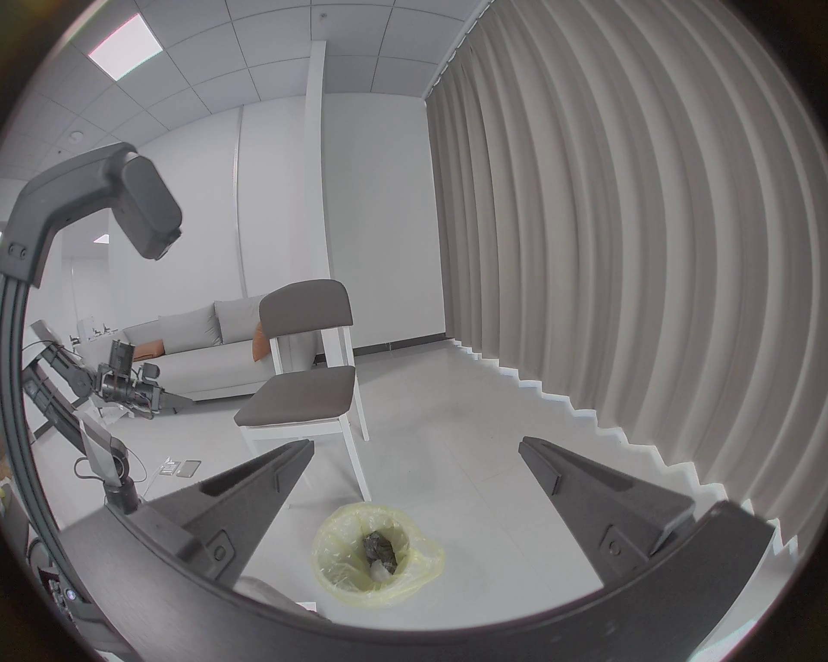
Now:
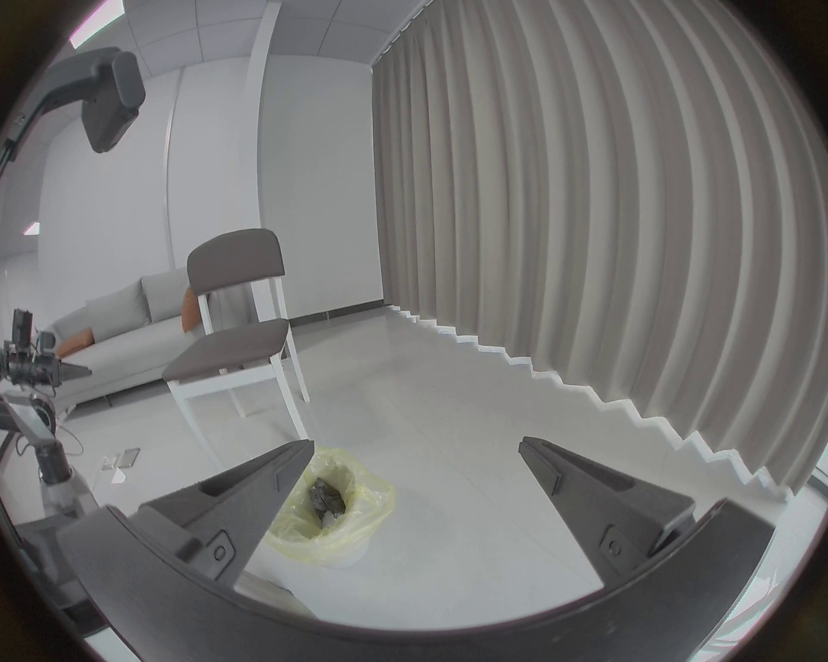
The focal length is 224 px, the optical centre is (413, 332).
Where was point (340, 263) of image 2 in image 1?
[403, 299]
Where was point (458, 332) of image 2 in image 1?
[521, 376]
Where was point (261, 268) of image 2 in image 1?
[331, 318]
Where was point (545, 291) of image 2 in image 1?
[615, 342]
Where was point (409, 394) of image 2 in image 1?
[468, 444]
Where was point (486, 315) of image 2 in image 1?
[551, 361]
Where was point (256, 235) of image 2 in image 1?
[326, 287]
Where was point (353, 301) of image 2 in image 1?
[415, 336]
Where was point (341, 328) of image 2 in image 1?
[402, 364]
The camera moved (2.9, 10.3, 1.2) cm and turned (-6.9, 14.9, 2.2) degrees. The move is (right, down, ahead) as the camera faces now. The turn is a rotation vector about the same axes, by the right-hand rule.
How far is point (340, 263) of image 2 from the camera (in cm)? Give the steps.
Match in image 1: (403, 299)
Lens distortion: small
Corrected for the turn = (403, 299) rotated by (6.9, -14.9, -2.2) degrees = (339, 270)
Shift in y = 270 − 263 = 7 px, too small to triangulate
Estimated depth ≈ 222.2 cm
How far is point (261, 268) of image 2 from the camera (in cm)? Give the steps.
Match in image 1: (331, 318)
Lens distortion: too large to triangulate
Estimated depth ≈ 73.8 cm
